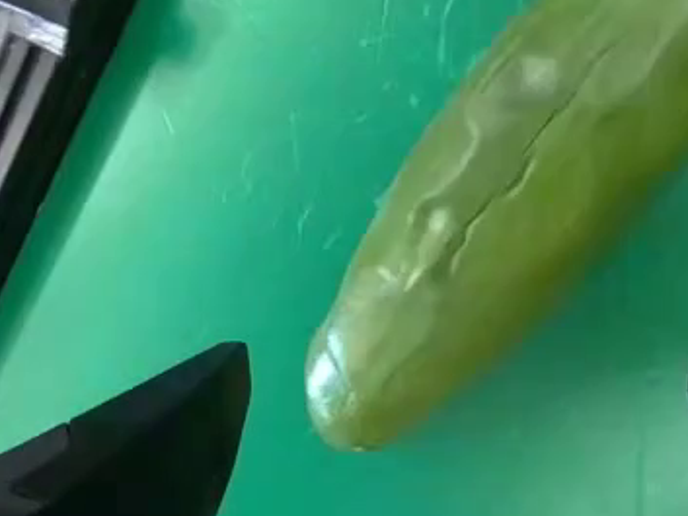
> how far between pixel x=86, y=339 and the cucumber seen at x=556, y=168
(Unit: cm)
19.4 cm.
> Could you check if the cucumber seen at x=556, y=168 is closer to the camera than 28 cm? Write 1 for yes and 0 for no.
1
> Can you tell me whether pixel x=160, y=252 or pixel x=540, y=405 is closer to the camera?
Pixel x=540, y=405.
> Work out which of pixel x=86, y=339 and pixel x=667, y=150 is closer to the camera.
Pixel x=667, y=150.
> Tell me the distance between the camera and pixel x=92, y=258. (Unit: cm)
24.2 cm.
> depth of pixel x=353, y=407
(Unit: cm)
13.9 cm.
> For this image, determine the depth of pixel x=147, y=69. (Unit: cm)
21.7 cm.
